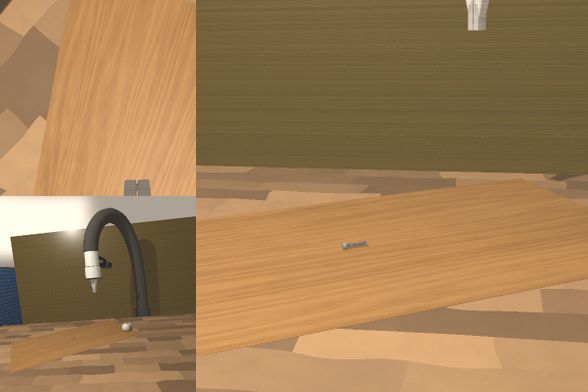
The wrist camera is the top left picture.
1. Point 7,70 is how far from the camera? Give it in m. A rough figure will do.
0.30
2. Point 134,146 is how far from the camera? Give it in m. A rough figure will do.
0.31
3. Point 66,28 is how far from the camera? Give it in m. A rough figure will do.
0.28
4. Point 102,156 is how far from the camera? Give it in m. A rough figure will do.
0.32
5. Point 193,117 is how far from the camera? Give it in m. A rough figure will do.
0.29
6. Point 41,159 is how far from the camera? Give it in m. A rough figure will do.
0.33
